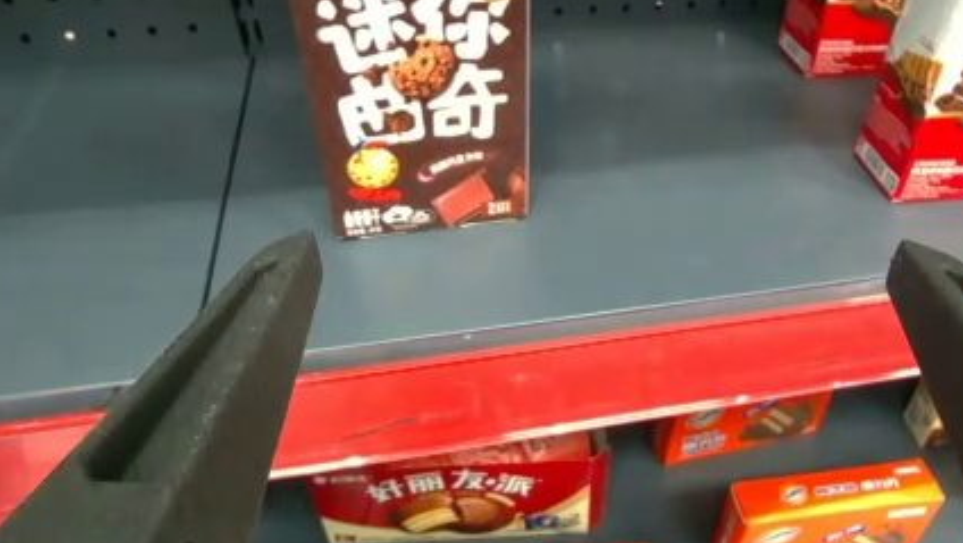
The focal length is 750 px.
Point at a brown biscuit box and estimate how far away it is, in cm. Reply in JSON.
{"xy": [403, 44], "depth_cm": 25.8}
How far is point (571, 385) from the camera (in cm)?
26.1
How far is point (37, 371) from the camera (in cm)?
25.8
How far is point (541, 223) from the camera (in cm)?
30.7
